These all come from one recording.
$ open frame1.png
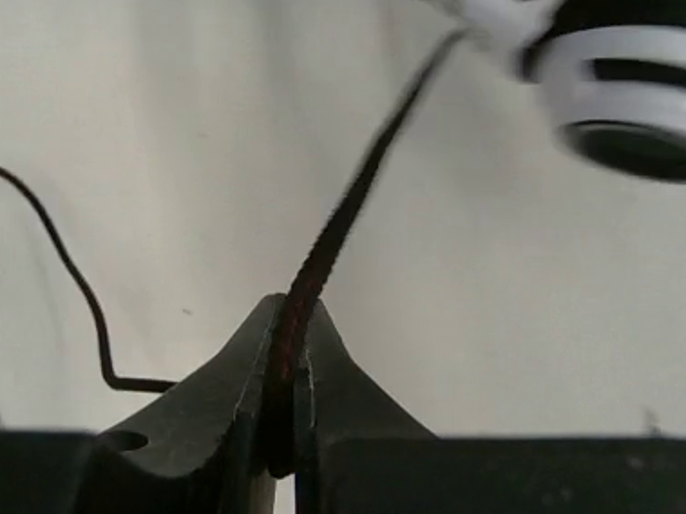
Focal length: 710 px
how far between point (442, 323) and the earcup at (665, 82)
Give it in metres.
About 0.258 m apart.
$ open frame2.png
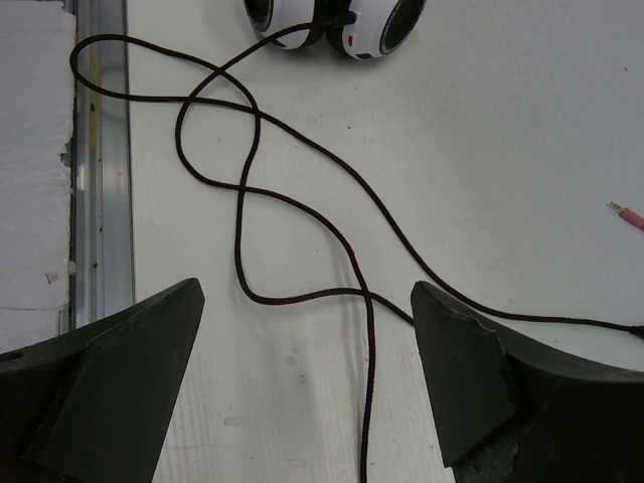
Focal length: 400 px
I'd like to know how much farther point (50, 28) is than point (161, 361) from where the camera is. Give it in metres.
About 0.231 m further away.
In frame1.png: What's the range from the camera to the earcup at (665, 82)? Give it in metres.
Estimated at 0.241 m.
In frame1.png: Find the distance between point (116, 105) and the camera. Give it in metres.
Looks like 0.429 m.
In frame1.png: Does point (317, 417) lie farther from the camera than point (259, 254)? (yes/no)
no
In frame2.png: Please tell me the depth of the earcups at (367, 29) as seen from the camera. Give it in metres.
Roughly 0.333 m from the viewpoint.
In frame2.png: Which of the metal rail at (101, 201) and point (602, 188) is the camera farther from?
I'd go with point (602, 188).
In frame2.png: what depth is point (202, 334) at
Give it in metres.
0.271 m from the camera.
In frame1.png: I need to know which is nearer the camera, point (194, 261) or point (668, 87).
Point (668, 87), by the look of it.
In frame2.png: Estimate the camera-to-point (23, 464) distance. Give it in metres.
0.066 m from the camera.
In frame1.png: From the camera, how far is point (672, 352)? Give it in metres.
About 0.533 m.
